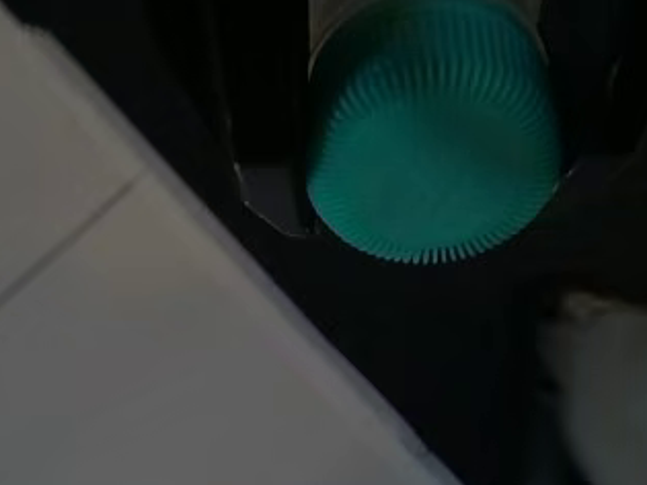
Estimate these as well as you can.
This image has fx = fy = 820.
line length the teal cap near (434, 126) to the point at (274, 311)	21.1 inches
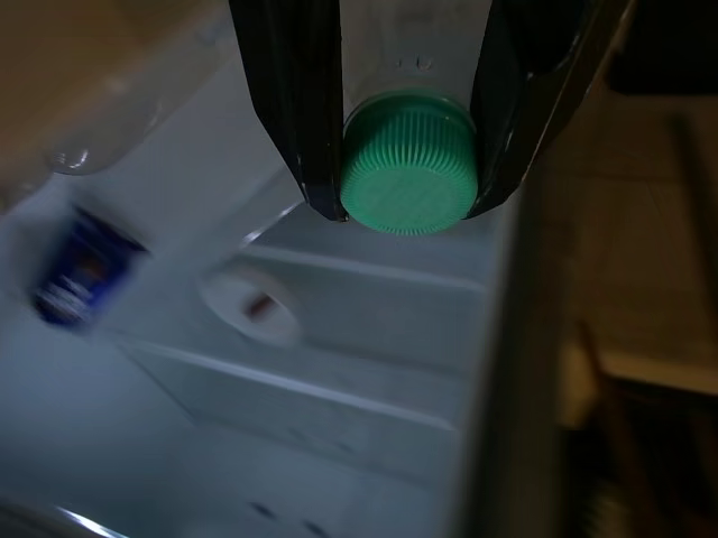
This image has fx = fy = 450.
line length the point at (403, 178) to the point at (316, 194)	0.7 inches
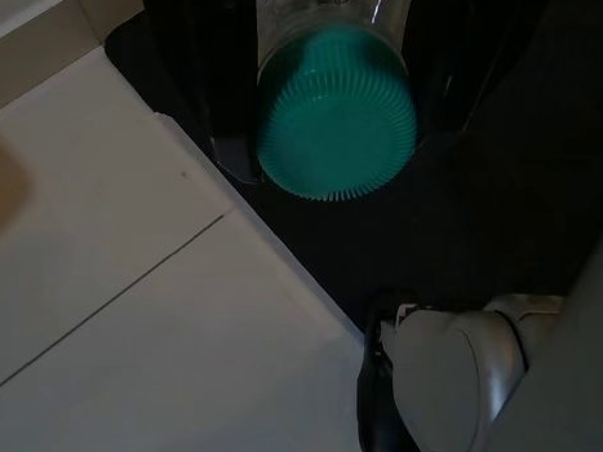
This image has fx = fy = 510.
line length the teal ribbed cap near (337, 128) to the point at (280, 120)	0.4 inches
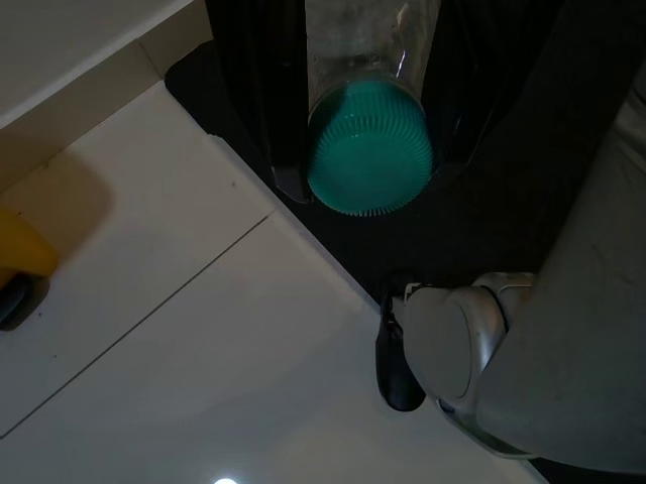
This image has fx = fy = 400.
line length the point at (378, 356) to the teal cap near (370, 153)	20.0 inches
